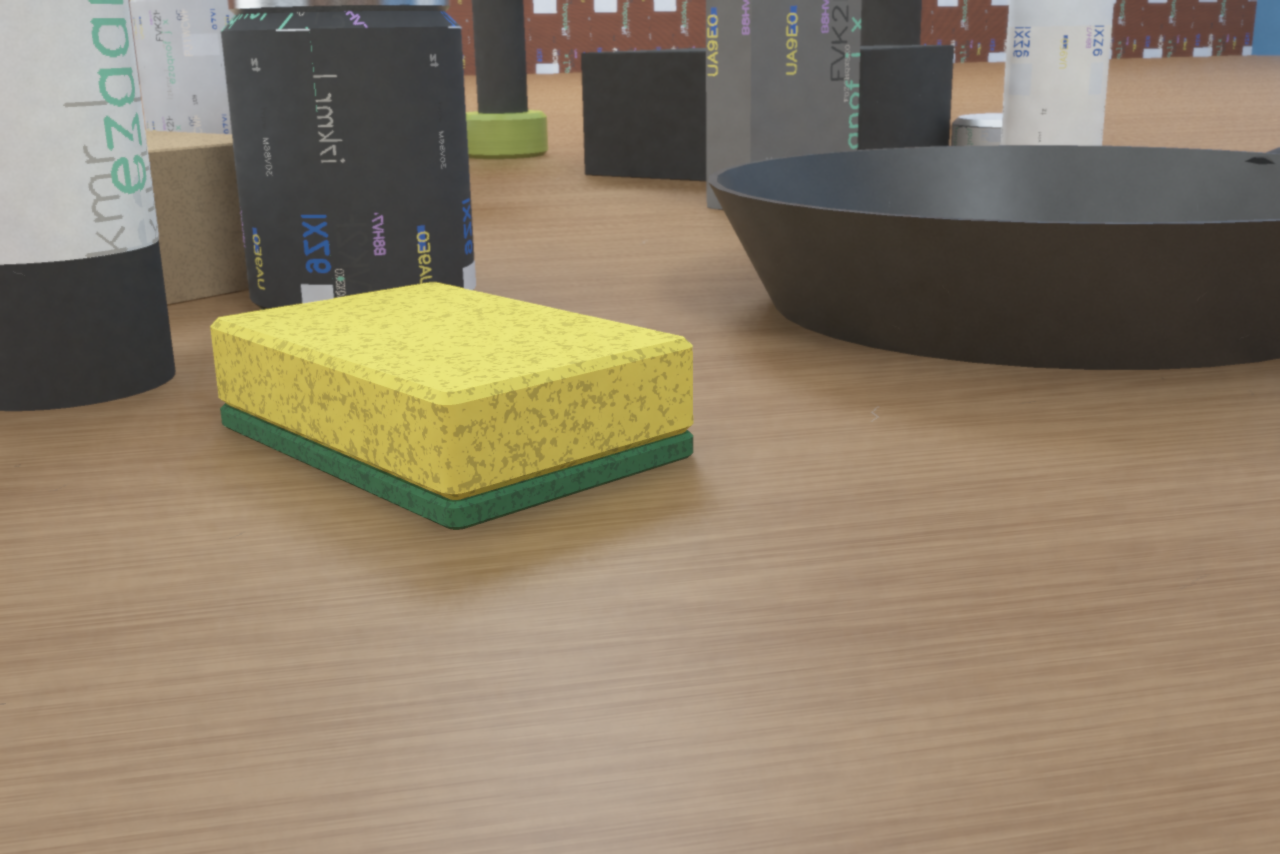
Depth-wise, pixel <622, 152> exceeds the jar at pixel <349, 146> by 18 in.
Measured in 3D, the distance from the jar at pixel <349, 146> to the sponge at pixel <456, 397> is 8 in.
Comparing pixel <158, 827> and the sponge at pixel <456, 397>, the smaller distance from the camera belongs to pixel <158, 827>.
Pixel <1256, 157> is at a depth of 20 in.
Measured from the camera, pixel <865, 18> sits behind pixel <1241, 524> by 35 in.
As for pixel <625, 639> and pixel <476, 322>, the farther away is pixel <476, 322>.
